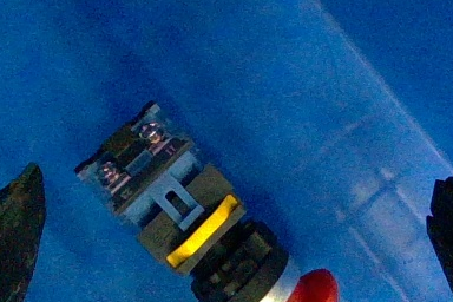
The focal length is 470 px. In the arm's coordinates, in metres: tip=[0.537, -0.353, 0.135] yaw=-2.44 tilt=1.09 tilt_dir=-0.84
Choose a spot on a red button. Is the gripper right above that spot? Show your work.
Red button: pixel (210, 249)
Going straight down, the gripper lands at: (231, 246)
Gap right in the picture ≈ -0.006 m
Gap up in the picture ≈ -0.001 m
Picture right, in the arm's axes = (cos(yaw), sin(yaw)) = (cos(-2.44), sin(-2.44)) = (-0.764, -0.645)
Picture up, in the arm's axes = (-sin(yaw), cos(yaw)) = (0.645, -0.764)
Move = gap right · picture right + gap up · picture up = -0.006 · (-0.764, -0.645) + (-0.001) · (0.645, -0.764) = (0.004, 0.005) m
Goal = tip + move = (0.537, -0.353) + (0.004, 0.005) = (0.541, -0.348) m
Length of the move = √(0.004² + 0.005²) = 0.006 m
Lined up (within 0.02 m)? 0.006 < 0.02, so yes
